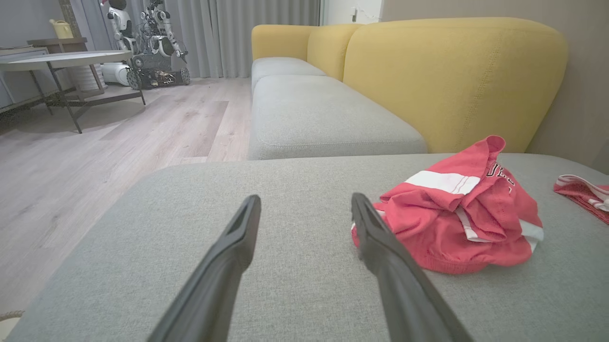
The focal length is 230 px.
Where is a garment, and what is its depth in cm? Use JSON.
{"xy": [456, 223], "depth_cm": 26.7}
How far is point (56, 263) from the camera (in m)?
0.674
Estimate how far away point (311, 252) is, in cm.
27.9
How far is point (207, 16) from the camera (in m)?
3.008
